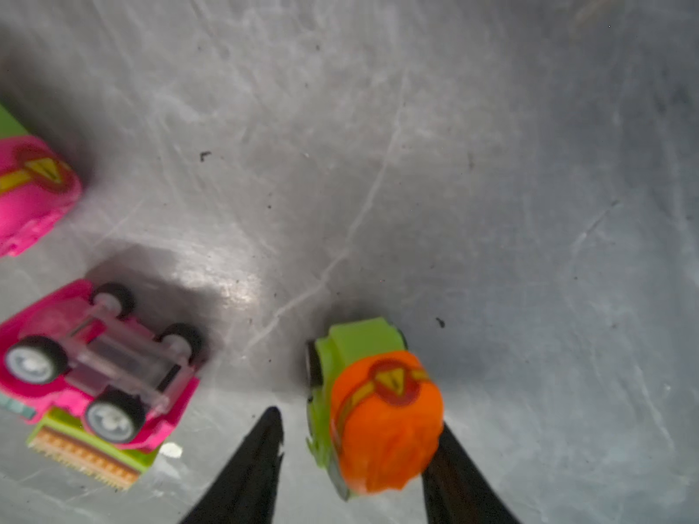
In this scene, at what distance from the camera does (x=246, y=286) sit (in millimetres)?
94

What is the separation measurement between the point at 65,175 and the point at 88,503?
128 millimetres

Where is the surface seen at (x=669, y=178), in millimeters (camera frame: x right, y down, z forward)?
(99, -24, 90)

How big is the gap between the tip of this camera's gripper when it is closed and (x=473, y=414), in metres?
0.055

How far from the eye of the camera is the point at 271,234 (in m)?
0.089

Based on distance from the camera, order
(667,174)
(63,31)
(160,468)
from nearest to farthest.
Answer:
(63,31) < (667,174) < (160,468)

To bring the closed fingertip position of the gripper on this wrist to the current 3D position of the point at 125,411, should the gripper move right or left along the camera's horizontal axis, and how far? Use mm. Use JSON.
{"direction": "left", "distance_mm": 52}

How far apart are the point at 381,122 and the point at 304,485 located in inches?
5.29

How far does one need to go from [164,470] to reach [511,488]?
0.483 feet

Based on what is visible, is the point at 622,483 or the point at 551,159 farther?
the point at 622,483

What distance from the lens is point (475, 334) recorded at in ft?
0.346

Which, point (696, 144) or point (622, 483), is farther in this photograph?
point (622, 483)

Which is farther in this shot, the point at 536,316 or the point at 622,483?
the point at 622,483

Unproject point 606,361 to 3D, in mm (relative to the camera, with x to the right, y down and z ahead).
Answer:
(98, 35, 113)

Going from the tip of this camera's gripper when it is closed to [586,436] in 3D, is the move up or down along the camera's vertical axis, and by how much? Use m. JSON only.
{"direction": "down", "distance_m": 0.021}

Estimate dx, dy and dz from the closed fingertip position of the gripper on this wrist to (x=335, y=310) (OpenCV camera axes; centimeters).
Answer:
(-0.4, -3.3, 0.3)

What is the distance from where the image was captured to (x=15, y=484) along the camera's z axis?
117 millimetres

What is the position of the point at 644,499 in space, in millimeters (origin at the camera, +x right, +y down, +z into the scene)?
(139, 104, 141)

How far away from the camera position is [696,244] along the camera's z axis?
0.323 ft

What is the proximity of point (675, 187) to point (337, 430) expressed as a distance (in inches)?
4.80

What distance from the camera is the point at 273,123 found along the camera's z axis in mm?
79

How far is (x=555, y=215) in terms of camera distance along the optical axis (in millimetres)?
92

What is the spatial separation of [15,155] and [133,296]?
1.73 inches

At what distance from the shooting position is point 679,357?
11.4 centimetres

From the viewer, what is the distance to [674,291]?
0.342 ft

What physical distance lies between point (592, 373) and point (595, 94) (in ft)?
0.307

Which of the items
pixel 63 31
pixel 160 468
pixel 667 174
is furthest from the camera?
pixel 160 468
